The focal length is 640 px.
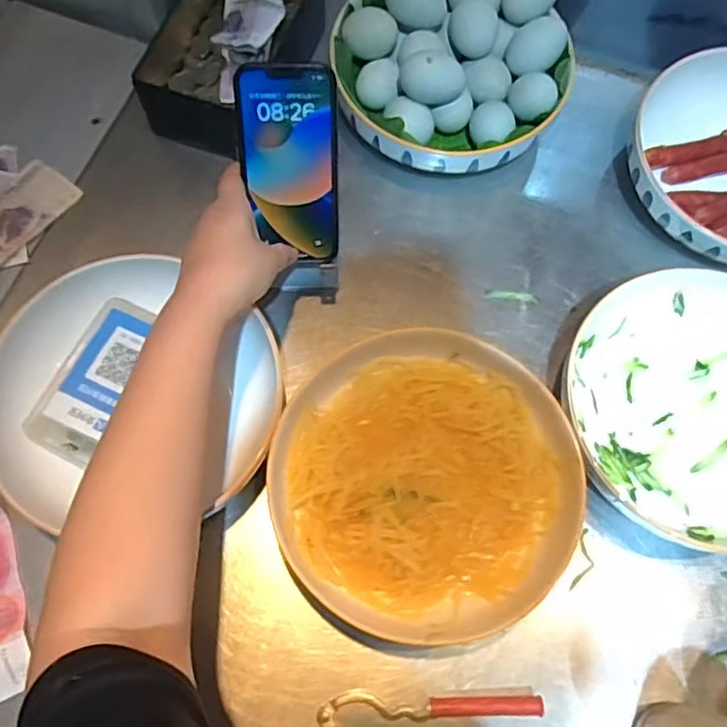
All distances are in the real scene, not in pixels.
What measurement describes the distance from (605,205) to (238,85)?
372 mm

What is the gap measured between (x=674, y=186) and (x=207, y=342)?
475 mm

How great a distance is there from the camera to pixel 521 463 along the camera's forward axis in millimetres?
504

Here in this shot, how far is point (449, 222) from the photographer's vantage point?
0.63 metres

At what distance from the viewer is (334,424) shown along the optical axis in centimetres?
51.1

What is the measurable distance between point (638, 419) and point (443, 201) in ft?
0.93

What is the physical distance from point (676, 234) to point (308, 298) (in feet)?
1.10

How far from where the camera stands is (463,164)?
1.912ft

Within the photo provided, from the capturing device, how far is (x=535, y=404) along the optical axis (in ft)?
1.63

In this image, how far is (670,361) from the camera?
0.56 m

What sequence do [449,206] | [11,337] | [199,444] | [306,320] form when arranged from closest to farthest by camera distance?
[199,444] → [11,337] → [306,320] → [449,206]

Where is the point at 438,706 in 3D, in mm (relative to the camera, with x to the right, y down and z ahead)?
(54, 248, 460)

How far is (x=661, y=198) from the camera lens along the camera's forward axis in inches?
22.01

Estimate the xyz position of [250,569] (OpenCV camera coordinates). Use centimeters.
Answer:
(-8.9, 16.3, 50.3)

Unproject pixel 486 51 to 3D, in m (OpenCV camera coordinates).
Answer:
(0.117, -0.297, 0.606)

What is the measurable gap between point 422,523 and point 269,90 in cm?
34.1

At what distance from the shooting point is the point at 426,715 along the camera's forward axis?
1.527 ft

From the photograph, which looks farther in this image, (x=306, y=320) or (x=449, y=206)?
(x=449, y=206)

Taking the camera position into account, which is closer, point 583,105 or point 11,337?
point 11,337

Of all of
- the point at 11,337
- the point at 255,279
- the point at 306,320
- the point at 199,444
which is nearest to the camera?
the point at 199,444

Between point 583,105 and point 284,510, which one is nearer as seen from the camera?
point 284,510

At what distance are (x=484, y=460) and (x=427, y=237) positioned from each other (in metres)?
0.23

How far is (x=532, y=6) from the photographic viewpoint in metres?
0.61
